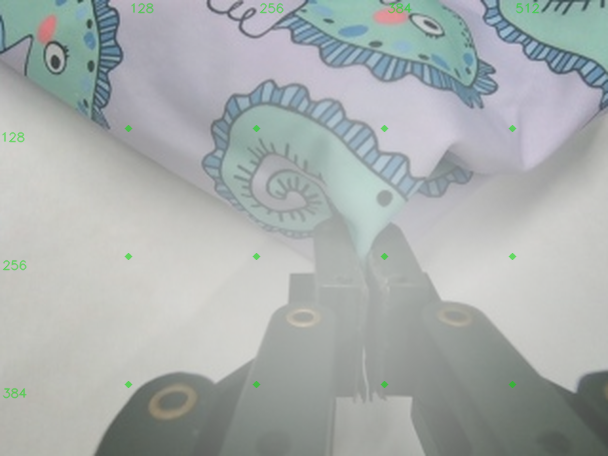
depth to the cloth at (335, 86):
0.095 meters.
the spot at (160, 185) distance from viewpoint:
0.148 meters.
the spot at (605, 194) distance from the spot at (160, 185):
0.170 meters.
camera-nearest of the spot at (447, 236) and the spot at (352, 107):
The spot at (352, 107).
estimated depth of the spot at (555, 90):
0.113 meters.
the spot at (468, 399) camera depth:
0.057 meters.
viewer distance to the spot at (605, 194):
0.159 meters.
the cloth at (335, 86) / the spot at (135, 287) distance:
0.091 meters.
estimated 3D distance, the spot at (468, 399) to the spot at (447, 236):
0.105 meters.
